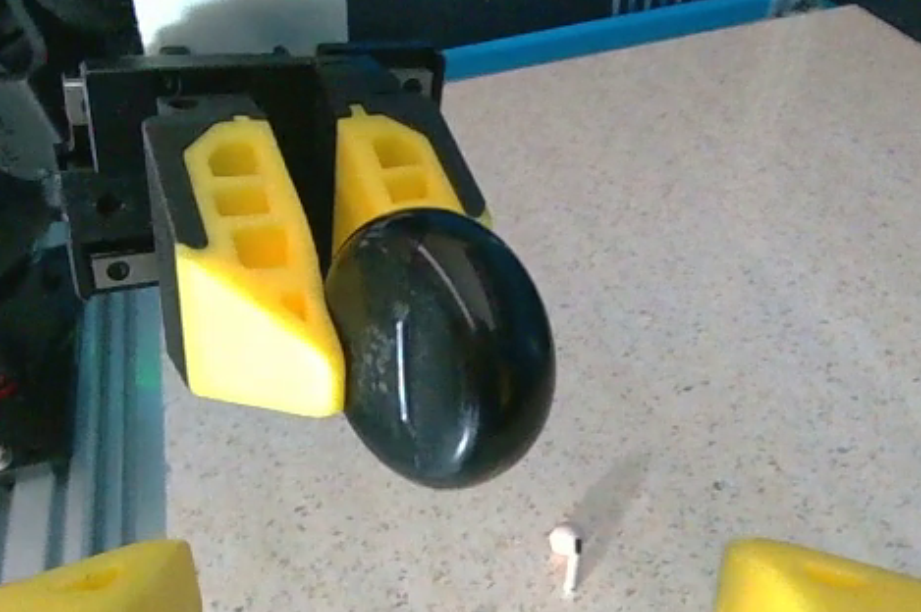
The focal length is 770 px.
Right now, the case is 3.7cm from the gripper tips.
